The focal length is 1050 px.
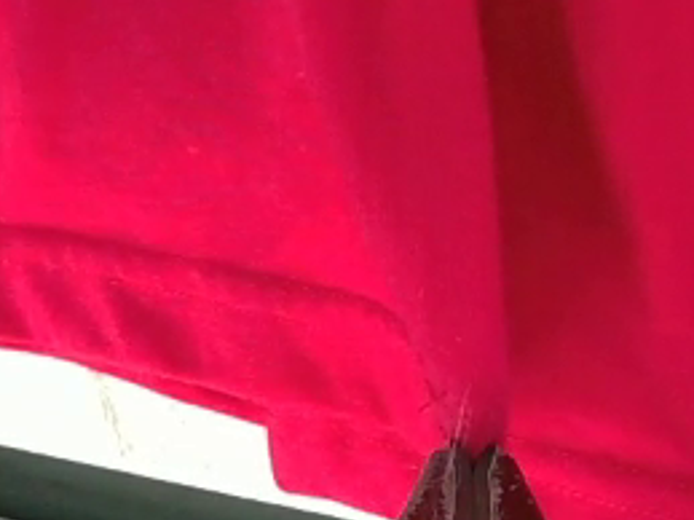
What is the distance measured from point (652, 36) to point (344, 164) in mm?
54

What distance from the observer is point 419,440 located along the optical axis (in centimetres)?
18.9

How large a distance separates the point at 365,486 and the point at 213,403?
3.5 centimetres

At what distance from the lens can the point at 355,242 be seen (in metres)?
0.186

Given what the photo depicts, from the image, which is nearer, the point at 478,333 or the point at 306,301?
the point at 478,333

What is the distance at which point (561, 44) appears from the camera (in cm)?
16.0

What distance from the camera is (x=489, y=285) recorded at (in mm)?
171

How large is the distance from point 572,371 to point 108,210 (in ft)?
0.311

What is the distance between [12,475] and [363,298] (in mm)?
111

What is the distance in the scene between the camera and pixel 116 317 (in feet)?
0.701

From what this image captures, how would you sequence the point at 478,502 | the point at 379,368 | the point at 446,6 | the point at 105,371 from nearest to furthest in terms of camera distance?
the point at 478,502, the point at 446,6, the point at 379,368, the point at 105,371

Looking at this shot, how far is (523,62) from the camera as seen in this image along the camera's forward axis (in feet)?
0.536

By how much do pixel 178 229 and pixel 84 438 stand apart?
61 mm

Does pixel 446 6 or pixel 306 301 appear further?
pixel 306 301

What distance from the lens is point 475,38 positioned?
16.4 cm

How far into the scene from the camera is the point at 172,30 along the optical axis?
0.193 meters

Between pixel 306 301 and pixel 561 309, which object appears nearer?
pixel 561 309

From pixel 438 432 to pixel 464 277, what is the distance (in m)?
0.031

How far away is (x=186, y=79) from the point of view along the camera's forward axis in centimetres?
19.4

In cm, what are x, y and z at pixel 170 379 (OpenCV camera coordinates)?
(-3.5, 2.4, 21.5)

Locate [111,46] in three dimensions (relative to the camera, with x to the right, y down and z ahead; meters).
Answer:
(-0.042, -0.038, 0.198)

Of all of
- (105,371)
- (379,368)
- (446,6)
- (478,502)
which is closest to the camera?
(478,502)

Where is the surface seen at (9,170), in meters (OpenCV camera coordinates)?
(-0.065, -0.017, 0.215)
